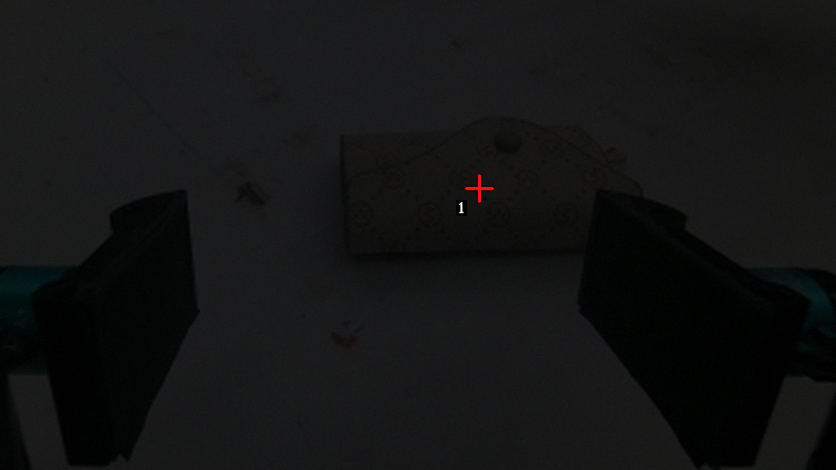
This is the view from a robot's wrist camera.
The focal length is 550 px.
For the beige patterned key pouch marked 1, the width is 5.3 cm.
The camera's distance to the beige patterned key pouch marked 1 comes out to 19.5 cm.
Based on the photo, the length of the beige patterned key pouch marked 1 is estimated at 10.7 cm.
